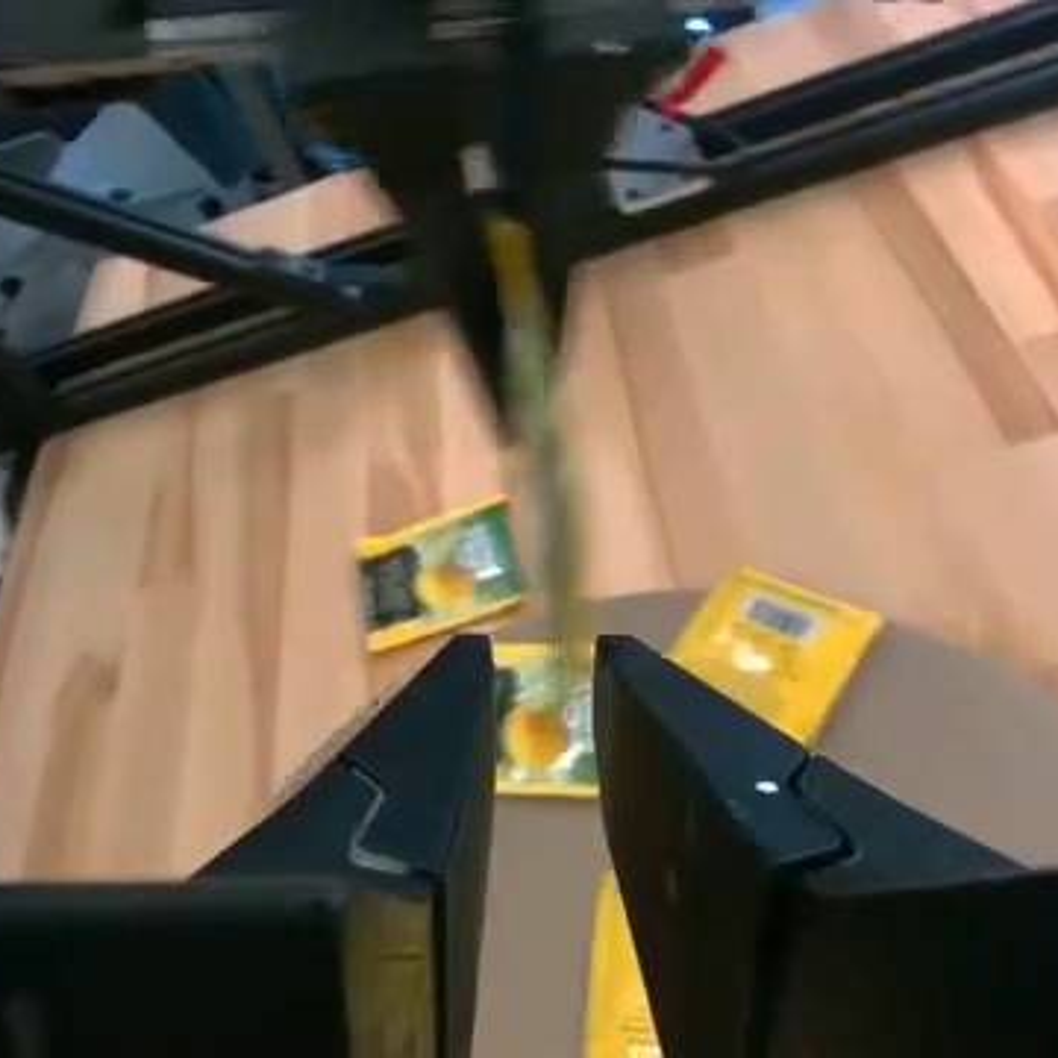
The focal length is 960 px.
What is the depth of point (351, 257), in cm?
58.9
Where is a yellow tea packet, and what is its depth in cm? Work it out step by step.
Location: (777, 642)
Edge pixels: (707, 600), (844, 681)
Size in the image = √((844 − 707)² + (681 − 600)²) = 159 px
Real size ≈ 6.0 cm
Depth = focal length × real size / size in the image = 960 × 6.0 / 159 = 36.2 cm
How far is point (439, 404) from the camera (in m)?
0.516
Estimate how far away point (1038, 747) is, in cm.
31.5
